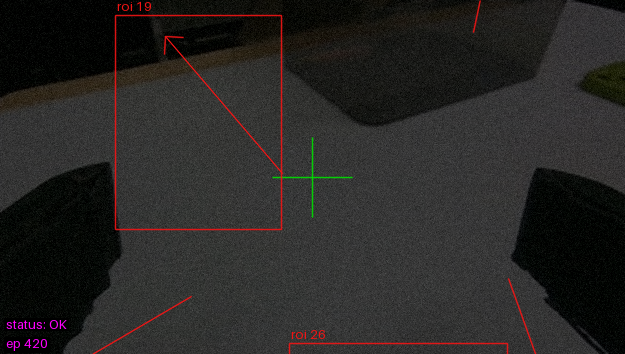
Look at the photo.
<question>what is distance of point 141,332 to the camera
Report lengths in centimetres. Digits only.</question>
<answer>19.2</answer>
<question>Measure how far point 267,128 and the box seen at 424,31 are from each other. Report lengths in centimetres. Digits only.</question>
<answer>14.4</answer>
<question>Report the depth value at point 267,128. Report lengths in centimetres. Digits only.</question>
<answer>34.2</answer>
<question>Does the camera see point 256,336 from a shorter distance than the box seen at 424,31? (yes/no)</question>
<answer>Yes.</answer>
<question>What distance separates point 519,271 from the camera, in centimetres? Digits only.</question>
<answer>23.1</answer>
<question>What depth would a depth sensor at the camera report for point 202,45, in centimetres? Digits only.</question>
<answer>186.8</answer>
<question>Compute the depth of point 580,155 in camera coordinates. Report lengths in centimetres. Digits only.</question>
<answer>31.8</answer>
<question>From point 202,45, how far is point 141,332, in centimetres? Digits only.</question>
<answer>187.1</answer>
